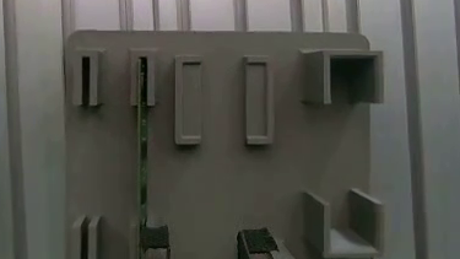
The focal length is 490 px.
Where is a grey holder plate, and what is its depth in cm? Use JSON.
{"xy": [258, 115], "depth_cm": 32.2}
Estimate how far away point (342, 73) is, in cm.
33.0
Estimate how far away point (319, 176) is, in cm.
33.0
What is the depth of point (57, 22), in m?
0.334
